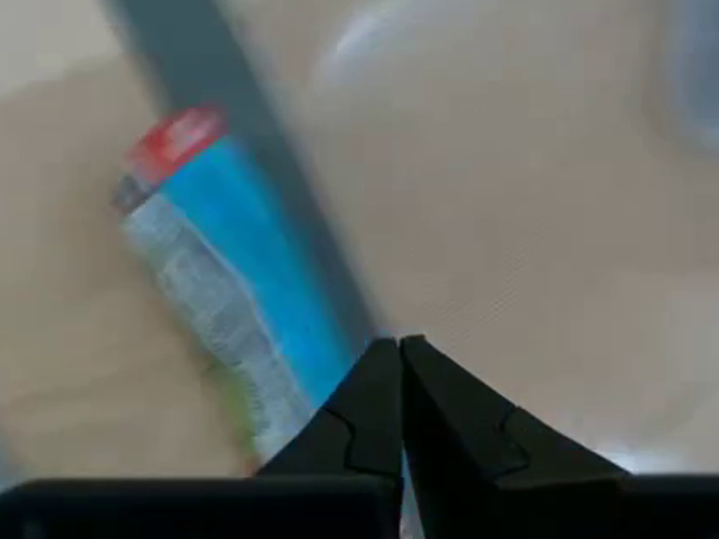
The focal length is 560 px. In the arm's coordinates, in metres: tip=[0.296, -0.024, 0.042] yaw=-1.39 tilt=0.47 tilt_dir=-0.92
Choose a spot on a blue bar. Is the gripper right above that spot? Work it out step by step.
Blue bar: at (225, 278)
Where the gripper would land: (323, 313)
Gap right in the image ≈ -0.026 m
Gap up in the image ≈ 0.012 m
Image right, in the arm's axes = (cos(yaw), sin(yaw)) = (cos(-1.39), sin(-1.39)) = (0.180, -0.984)
Image up, in the arm's axes = (-sin(yaw), cos(yaw)) = (0.984, 0.180)
Move = gap right · image right + gap up · image up = -0.026 · (0.180, -0.984) + 0.012 · (0.984, 0.180) = (0.007, 0.028) m
Target = tip + move = (0.296, -0.024) + (0.007, 0.028) = (0.303, 0.004) m
Distance to move = √(0.007² + 0.028²) = 0.029 m
Lined up (within 0.02 m)? 0.029 ≥ 0.02, so no
